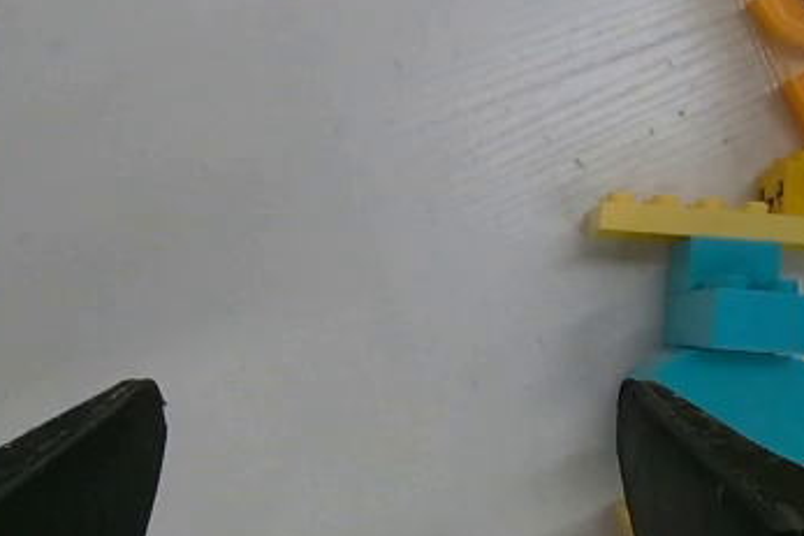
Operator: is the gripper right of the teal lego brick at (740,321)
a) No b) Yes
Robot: a)
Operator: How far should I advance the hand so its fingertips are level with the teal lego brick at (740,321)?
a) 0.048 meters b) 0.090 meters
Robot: b)
